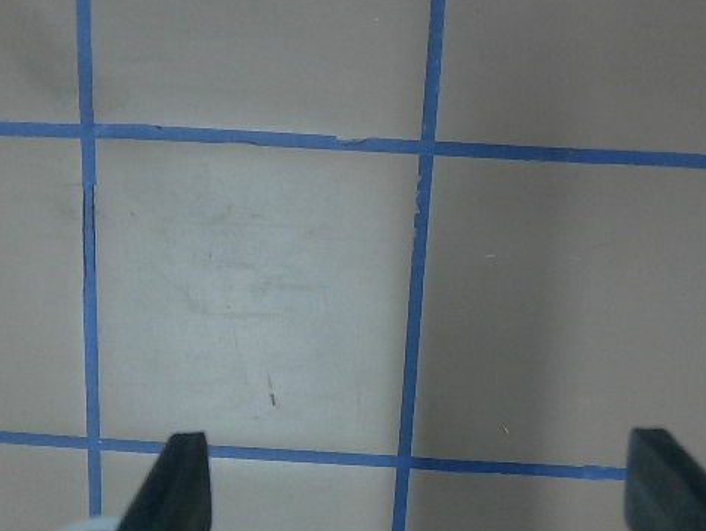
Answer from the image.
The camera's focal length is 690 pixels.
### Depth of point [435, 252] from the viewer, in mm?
497 millimeters

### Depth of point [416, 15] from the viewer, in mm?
477 millimeters

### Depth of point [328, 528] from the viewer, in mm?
527 millimeters

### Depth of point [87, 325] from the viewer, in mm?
513 millimeters

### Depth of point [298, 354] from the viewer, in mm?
511 millimeters

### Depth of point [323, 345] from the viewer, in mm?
509 millimeters

